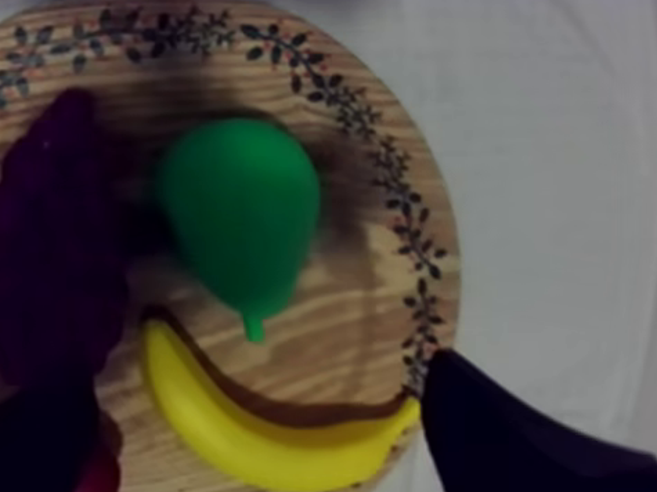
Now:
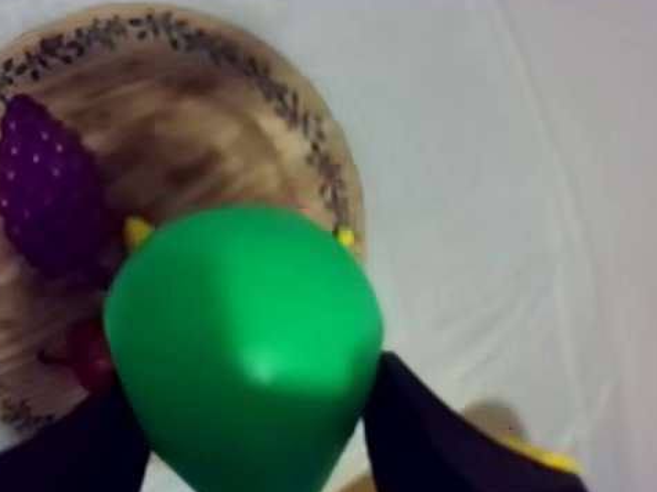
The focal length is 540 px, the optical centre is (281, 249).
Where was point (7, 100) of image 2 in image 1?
[28, 88]
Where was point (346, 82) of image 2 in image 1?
[486, 204]
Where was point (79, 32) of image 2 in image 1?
[164, 20]
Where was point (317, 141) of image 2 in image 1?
[427, 279]
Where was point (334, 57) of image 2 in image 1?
[485, 167]
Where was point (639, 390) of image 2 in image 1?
out of view
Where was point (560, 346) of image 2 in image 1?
out of view
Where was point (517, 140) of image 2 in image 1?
[622, 315]
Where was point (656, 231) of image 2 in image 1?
out of view
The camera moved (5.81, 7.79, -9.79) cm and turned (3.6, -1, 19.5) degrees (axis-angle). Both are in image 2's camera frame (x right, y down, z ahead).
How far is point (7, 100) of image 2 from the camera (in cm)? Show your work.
Same point in image 1: (28, 88)
Lens distortion: too large to triangulate
Estimated depth ≈ 29.6 cm
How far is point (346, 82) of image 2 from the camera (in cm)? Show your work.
Same point in image 1: (486, 204)
Lens distortion: too large to triangulate
Estimated depth ≈ 37.7 cm
